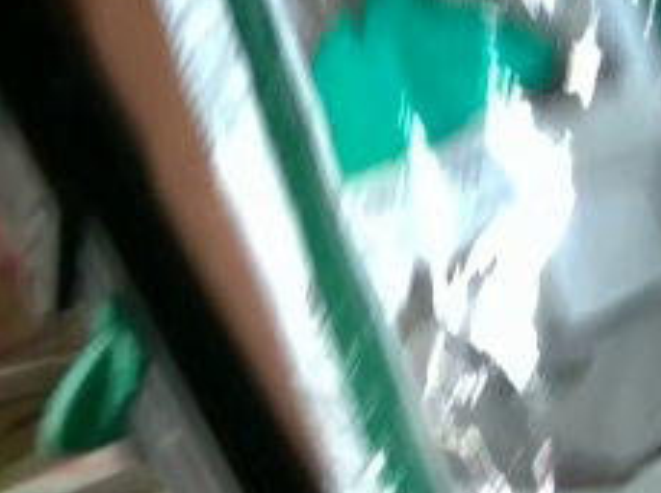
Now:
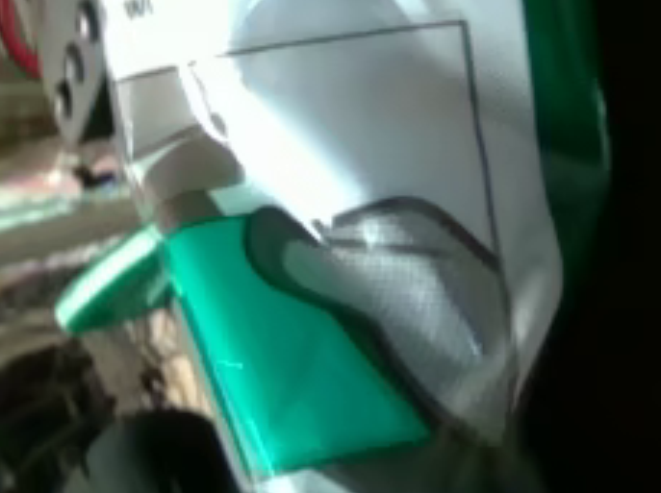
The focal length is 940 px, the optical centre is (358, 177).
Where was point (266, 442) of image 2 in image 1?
moved
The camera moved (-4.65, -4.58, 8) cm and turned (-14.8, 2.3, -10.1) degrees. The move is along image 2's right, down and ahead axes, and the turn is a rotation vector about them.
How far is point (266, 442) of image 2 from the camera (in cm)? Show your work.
Match in image 1: it moved, so can't triangulate
Depth ≈ 8.1 cm
